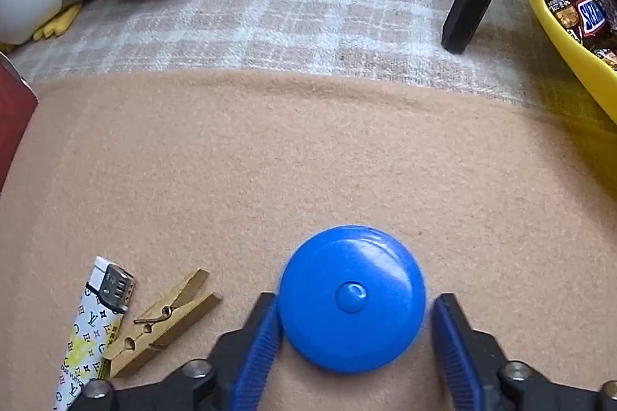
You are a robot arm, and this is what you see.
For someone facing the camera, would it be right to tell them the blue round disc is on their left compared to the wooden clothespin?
yes
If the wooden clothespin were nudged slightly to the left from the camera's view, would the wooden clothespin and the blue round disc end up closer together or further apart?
further apart
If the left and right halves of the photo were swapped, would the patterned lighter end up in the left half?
no
